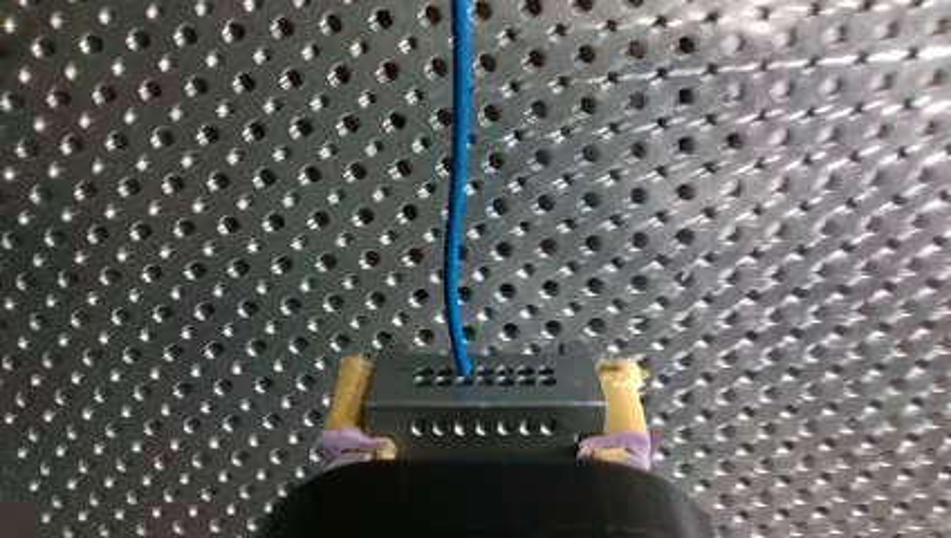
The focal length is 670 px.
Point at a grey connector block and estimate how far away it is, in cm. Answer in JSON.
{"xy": [516, 411], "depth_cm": 9.8}
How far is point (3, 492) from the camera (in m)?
0.343
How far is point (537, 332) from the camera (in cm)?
30.6
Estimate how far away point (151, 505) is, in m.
0.349
